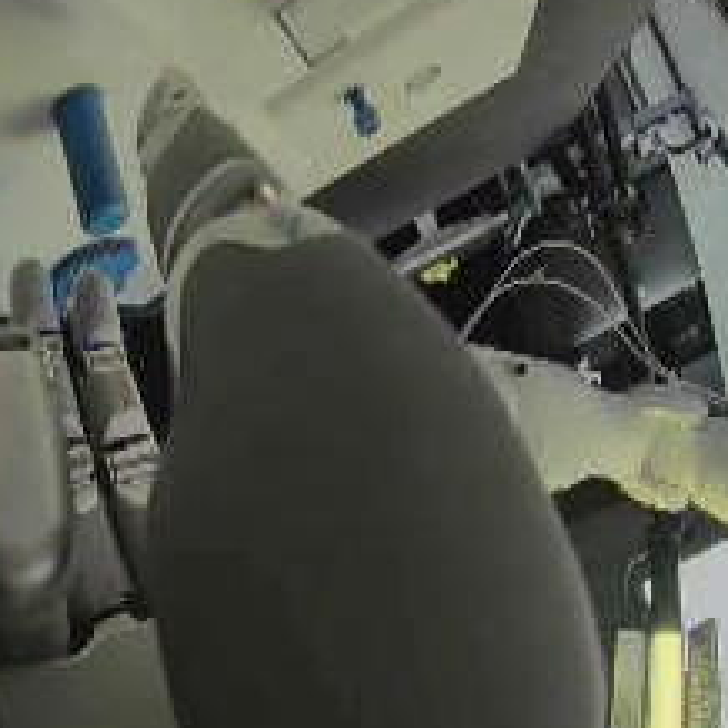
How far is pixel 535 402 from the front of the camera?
1.409ft

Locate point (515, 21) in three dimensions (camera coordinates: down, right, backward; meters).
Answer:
(-0.165, 0.105, -0.252)

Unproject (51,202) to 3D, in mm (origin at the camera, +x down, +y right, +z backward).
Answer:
(-62, -140, -166)

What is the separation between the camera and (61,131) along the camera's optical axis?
110 mm

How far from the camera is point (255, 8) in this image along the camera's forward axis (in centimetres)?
14.1

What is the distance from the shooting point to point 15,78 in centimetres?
9.8

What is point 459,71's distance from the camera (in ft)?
0.92

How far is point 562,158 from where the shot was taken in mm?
724

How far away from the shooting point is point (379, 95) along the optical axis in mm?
249

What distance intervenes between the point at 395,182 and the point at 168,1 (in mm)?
364

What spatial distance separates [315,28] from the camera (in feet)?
0.46

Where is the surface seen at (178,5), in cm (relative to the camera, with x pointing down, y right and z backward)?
(-9.5, -5.4, -11.9)

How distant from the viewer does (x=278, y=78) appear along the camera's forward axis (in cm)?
18.8

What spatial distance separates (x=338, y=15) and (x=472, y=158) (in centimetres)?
43.4
